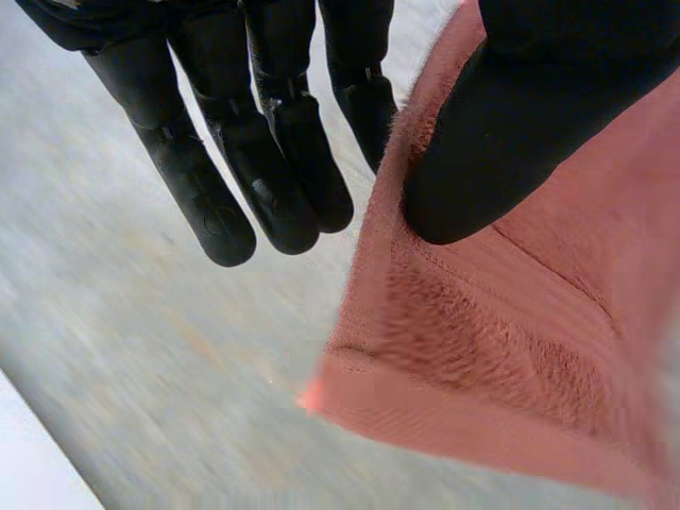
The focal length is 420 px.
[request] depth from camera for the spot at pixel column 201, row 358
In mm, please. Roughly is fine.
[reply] Maybe 569 mm.
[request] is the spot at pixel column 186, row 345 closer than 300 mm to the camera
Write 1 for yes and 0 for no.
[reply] 0
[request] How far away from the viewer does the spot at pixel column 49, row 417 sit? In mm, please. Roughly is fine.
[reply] 571 mm, roughly.
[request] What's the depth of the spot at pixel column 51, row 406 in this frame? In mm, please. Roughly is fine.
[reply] Somewhere near 576 mm.
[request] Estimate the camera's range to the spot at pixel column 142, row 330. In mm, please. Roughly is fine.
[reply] Close to 592 mm.
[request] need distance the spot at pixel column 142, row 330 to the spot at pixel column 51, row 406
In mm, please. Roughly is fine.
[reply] Somewhere around 160 mm.
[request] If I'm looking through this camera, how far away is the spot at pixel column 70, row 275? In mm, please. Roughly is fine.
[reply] I'd say 633 mm.
